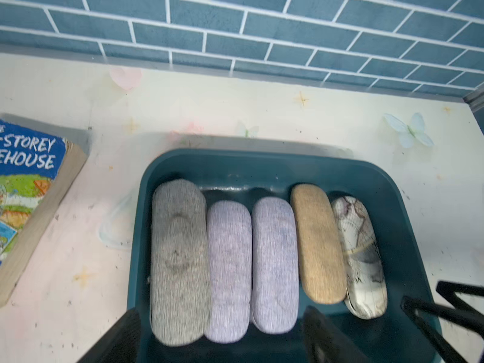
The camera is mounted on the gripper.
### does the dark teal plastic tub seen at (240, 177) fall within 10 cm of gripper tips
A) No
B) Yes
A

